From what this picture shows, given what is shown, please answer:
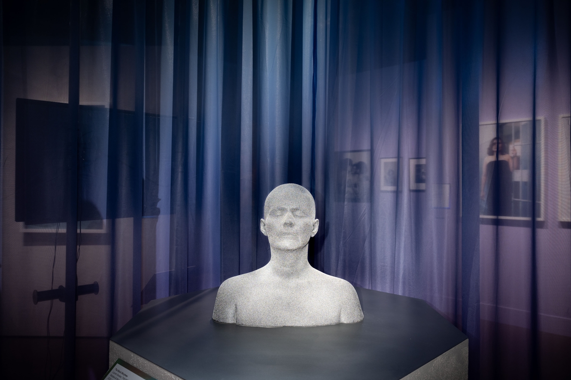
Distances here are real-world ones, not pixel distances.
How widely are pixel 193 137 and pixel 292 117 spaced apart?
0.59 metres

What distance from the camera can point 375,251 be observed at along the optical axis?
181cm

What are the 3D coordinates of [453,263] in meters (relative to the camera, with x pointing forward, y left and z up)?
(1.64, -0.80, -0.35)

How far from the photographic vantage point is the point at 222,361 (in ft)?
3.41

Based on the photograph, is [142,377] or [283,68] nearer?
[142,377]

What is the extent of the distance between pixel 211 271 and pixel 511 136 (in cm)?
165

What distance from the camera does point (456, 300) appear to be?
5.32ft

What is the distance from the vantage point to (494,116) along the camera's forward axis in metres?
1.54

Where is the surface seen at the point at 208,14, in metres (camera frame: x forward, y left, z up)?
(1.98, 0.44, 1.00)

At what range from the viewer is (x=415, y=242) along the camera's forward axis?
1712mm

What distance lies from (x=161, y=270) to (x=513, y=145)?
1821 millimetres

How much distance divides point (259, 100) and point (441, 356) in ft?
5.15

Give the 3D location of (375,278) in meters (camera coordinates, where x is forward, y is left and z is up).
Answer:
(1.83, -0.48, -0.47)

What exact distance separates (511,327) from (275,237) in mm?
1131

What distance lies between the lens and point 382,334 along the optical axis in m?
1.23

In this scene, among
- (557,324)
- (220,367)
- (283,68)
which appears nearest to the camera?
(220,367)

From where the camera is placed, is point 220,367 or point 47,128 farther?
point 47,128

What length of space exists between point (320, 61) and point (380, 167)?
71 centimetres

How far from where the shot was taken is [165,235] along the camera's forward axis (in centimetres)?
187

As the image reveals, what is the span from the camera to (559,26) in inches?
55.8

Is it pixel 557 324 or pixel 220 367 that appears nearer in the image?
pixel 220 367

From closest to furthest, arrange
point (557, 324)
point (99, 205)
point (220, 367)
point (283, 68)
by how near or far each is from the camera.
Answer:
1. point (220, 367)
2. point (557, 324)
3. point (99, 205)
4. point (283, 68)

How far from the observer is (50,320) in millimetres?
1639
